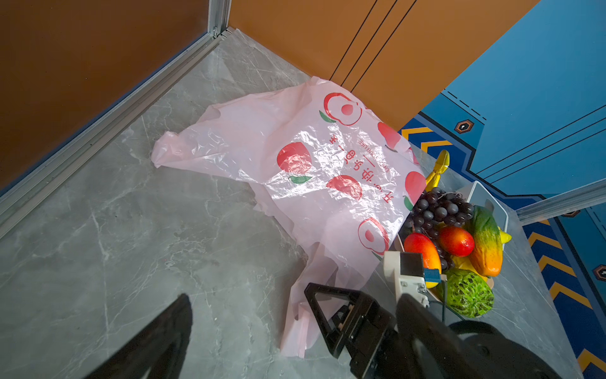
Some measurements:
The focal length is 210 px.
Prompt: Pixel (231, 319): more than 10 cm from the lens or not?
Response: yes

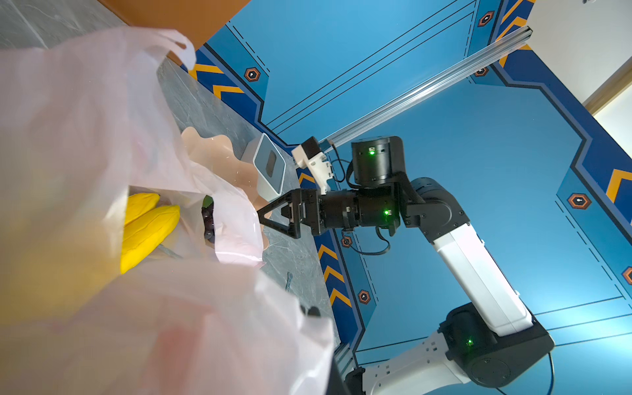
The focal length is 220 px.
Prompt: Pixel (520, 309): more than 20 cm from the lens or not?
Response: yes

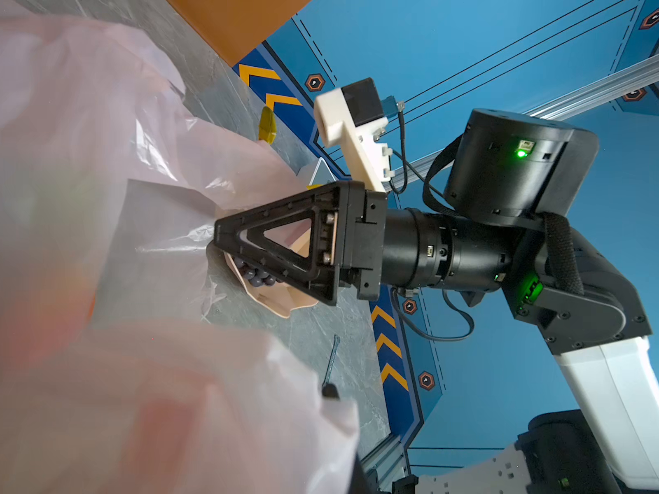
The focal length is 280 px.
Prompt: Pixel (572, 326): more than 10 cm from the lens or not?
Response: yes

